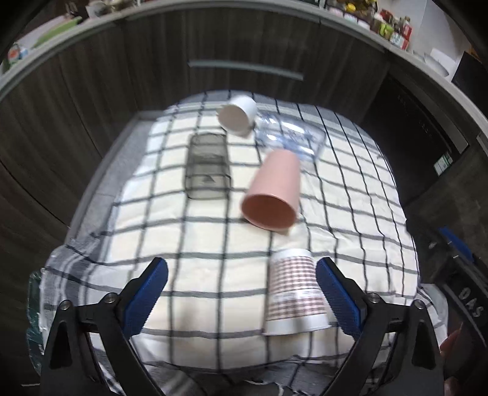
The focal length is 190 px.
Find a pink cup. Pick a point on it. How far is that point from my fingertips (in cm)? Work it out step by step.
Where the fingertips would meet: pixel (241, 254), depth ≈ 13.1 cm
Pink cup: pixel (270, 202), depth ≈ 23.1 cm
Ahead = object depth - fingertip depth = 23.1 - 13.1 = 10.0 cm
Right of the fingertips ≈ 3.5 cm
Down from the fingertips ≈ -3.9 cm
Straight-line distance = √(ahead² + right² + down²) = √(10.0² + 3.5² + (-3.9)²) = 11.3 cm
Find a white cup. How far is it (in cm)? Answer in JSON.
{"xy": [236, 117], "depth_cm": 32.4}
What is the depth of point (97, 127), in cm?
66.4
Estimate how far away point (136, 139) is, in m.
0.997
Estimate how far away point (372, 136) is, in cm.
75.4
